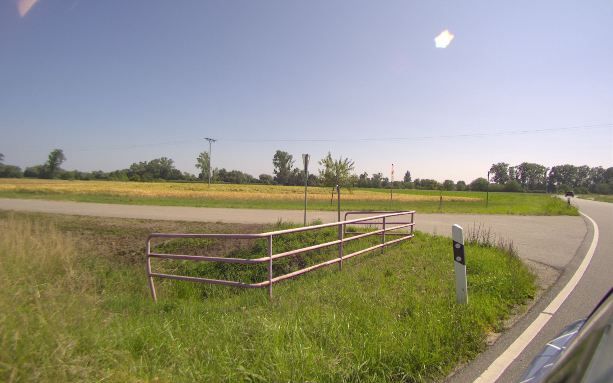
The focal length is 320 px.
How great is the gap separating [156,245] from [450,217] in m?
14.0

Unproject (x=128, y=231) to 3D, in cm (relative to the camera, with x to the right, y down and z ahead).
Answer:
(-744, 181, 1357)

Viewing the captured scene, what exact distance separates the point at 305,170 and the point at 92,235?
966 cm

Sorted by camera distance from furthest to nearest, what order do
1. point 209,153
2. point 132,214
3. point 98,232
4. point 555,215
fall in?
1. point 209,153
2. point 555,215
3. point 132,214
4. point 98,232

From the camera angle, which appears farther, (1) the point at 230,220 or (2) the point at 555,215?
(2) the point at 555,215

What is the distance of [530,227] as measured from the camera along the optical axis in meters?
12.8

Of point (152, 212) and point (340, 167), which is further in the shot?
point (340, 167)

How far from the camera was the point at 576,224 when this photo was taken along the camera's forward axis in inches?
551

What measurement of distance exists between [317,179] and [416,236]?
17184mm

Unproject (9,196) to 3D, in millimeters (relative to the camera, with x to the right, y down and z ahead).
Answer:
(-24182, 645, 26139)

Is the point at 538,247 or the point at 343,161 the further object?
the point at 343,161

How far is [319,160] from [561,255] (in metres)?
19.3

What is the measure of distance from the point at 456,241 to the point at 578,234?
17.8 feet

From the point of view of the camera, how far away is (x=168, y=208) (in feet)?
64.1

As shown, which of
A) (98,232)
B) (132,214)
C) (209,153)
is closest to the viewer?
(98,232)

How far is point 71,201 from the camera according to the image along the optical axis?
23.9 m

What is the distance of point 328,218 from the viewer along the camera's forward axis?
15510mm

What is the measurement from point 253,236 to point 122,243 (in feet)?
18.1

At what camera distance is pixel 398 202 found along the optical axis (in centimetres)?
3913

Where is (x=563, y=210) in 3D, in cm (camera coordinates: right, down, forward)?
(1680, 142, 2038)

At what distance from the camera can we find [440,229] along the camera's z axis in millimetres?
11825

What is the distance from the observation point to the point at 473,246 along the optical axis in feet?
26.9

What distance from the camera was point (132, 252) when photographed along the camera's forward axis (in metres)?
12.3
